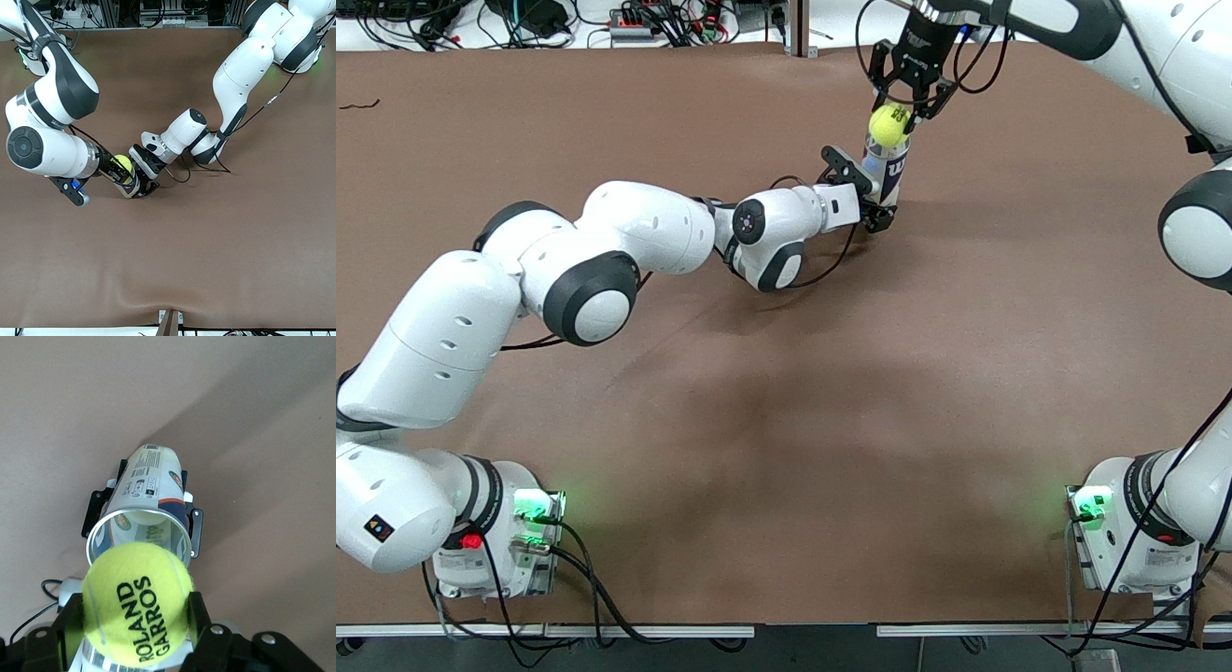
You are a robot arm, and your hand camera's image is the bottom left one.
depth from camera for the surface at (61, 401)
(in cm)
33.8
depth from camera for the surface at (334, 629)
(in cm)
54.8
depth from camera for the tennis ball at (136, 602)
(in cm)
12.9
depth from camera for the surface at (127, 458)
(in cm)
37.5
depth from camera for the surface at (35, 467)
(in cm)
37.6
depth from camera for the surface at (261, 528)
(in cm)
43.7
